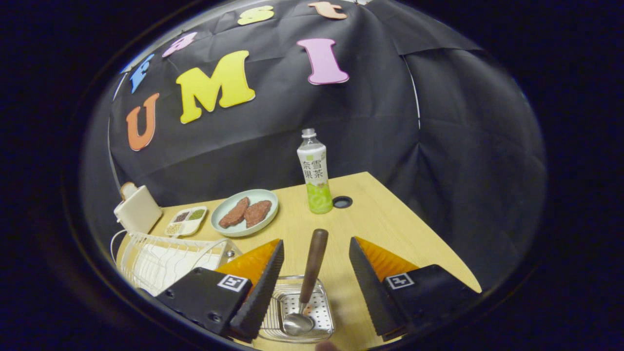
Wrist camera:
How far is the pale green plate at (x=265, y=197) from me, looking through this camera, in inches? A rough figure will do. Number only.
19
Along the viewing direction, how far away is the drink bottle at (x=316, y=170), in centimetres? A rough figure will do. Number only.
32
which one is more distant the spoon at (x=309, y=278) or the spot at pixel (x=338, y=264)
spot at pixel (x=338, y=264)
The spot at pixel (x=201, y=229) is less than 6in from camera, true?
No
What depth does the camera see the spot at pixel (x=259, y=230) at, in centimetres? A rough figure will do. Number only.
33
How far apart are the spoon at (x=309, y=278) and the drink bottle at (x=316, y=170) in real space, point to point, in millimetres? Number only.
237
